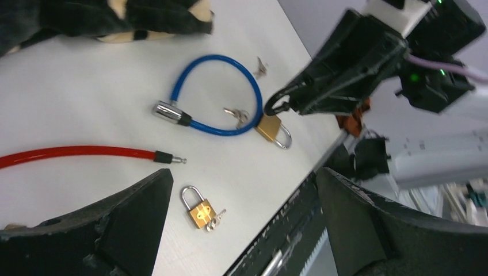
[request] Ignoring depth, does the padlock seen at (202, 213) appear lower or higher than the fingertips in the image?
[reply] lower
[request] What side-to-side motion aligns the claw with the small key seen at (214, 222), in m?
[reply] 0.052 meters to the left
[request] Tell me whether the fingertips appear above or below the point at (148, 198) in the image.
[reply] above
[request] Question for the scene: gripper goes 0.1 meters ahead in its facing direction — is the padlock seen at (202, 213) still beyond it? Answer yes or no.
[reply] no
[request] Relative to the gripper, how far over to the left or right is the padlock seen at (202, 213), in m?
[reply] 0.069 meters to the left
